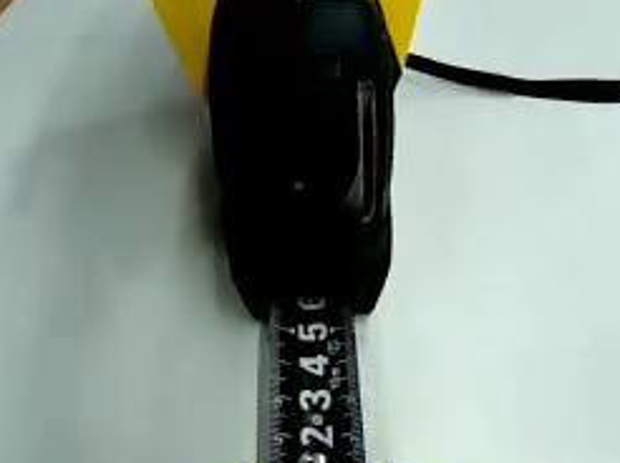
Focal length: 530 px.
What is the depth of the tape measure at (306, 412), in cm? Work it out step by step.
Physical size ≈ 2.3 cm
Endpoints: (268, 412), (359, 412)
Size in pixels = 359 - 268 = 91 px
Depth = focal length * physical size / size in pixels = 530 * 2.3 / 91 = 13.4 cm
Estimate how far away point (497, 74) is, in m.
0.239
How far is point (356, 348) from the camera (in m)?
0.156
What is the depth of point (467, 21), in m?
0.285
